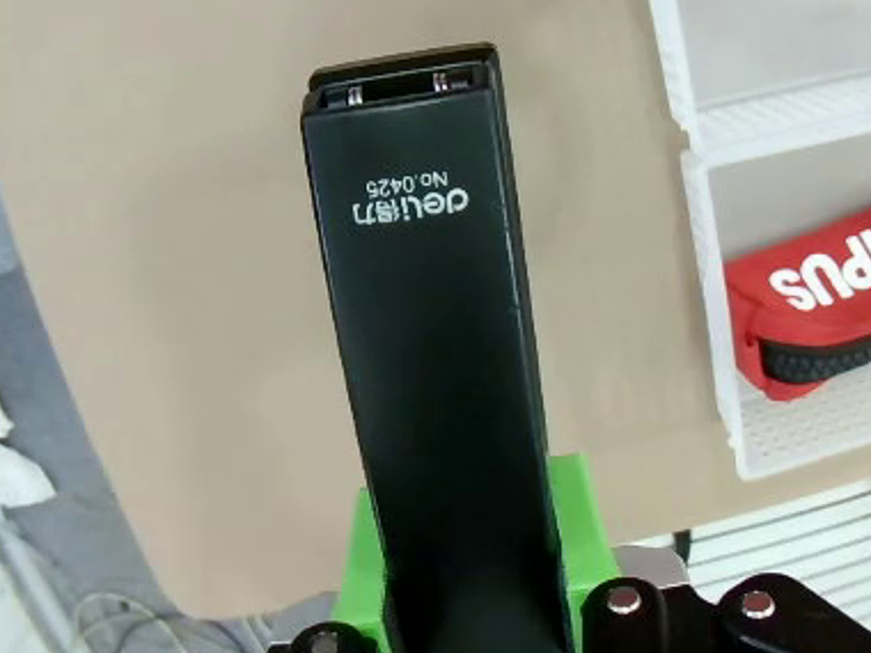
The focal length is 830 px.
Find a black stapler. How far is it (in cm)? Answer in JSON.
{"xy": [427, 390], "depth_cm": 11.6}
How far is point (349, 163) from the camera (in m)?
0.11
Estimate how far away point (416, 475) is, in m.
0.12
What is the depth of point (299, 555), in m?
0.60
